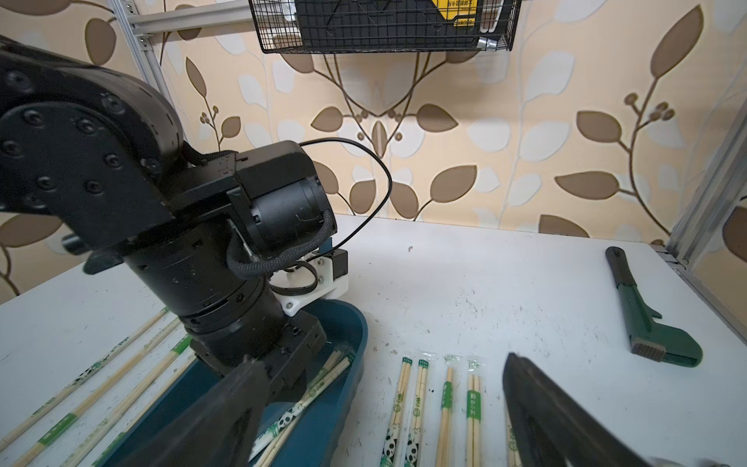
tool tip to the dark teal plastic tray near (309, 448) - 23cm
